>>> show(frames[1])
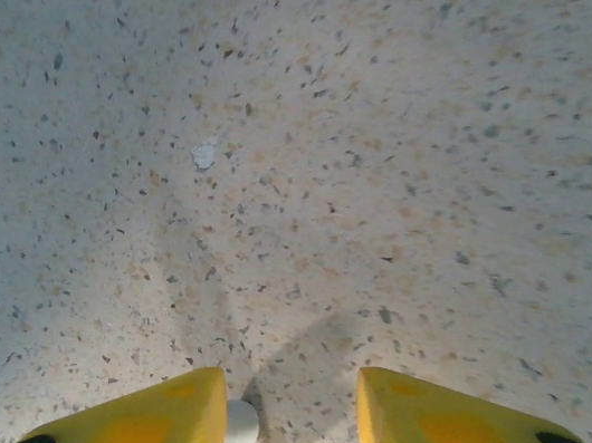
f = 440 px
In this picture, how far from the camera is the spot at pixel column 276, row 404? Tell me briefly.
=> 13.3 centimeters.
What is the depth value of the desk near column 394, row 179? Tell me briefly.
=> 12.5 centimeters.
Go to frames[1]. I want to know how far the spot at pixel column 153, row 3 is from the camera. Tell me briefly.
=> Looks like 14.0 centimeters.
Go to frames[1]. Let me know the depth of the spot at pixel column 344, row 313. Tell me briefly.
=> 12.8 centimeters.
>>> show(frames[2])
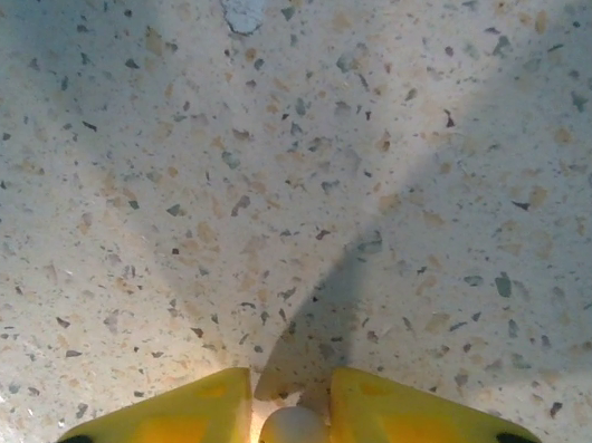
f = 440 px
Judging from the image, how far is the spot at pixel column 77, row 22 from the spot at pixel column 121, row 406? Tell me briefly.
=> roughly 8.3 centimeters
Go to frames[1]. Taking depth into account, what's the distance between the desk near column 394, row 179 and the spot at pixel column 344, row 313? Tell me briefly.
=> About 4.1 centimeters, straight-line.
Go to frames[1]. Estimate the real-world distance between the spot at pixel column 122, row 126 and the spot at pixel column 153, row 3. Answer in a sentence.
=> That's roughly 4.1 centimeters.
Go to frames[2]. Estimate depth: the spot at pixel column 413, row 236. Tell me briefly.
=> Depth: 8.7 centimeters.
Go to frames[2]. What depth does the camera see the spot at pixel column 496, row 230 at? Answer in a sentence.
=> I'd estimate 8.5 centimeters.
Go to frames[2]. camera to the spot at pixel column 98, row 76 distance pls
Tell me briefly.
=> Roughly 8.6 centimeters.
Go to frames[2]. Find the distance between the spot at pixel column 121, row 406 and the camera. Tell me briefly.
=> About 9.8 centimeters from the camera.
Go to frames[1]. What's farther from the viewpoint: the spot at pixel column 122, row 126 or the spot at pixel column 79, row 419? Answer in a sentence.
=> I think the spot at pixel column 122, row 126.
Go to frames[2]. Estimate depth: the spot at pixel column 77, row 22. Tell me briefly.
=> Around 8.4 centimeters.
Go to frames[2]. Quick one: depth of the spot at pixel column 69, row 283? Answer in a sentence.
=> The depth is 9.4 centimeters.
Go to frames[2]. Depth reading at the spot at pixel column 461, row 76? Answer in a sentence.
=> The depth is 8.1 centimeters.
